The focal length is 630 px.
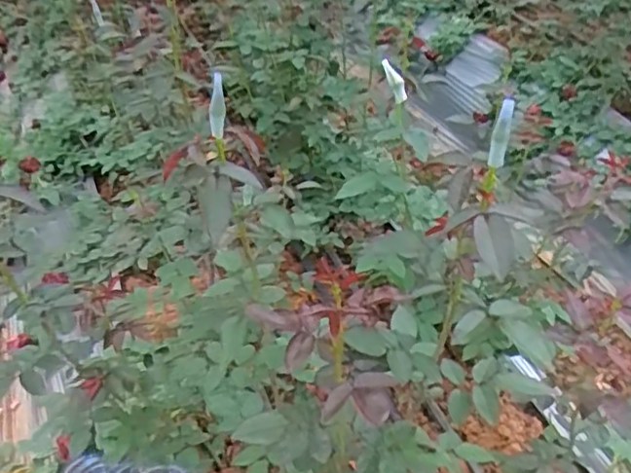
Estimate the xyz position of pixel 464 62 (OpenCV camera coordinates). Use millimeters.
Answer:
(619, -720, 2601)

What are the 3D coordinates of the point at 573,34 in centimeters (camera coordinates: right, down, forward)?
(90.0, -70.6, 219.3)

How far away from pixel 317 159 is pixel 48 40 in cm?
102.8

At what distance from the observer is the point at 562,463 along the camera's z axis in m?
0.901

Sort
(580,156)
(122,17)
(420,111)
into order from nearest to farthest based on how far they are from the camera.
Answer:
(122,17)
(580,156)
(420,111)

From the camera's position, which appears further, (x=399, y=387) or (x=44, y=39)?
(x=44, y=39)

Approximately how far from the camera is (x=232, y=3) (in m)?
1.400

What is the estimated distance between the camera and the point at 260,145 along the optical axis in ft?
4.915

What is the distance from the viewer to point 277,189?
1020 millimetres

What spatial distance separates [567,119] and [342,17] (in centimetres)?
100.1

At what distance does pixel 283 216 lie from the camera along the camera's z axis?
0.599 metres

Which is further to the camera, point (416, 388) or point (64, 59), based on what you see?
point (64, 59)

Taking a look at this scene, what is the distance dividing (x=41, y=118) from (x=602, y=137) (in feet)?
5.521

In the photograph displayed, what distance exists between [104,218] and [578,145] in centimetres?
146.3

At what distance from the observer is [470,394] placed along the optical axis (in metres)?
0.677

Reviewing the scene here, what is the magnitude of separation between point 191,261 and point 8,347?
0.770 metres

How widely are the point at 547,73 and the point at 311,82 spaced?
1033mm

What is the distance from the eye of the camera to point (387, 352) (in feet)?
2.039

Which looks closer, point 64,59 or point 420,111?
point 64,59

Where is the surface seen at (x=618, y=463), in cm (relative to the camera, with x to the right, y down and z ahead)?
(53.7, 40.3, 111.2)

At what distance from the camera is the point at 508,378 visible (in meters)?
0.679

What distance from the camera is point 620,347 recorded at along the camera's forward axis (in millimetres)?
1672

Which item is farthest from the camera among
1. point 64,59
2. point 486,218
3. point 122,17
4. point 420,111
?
point 420,111
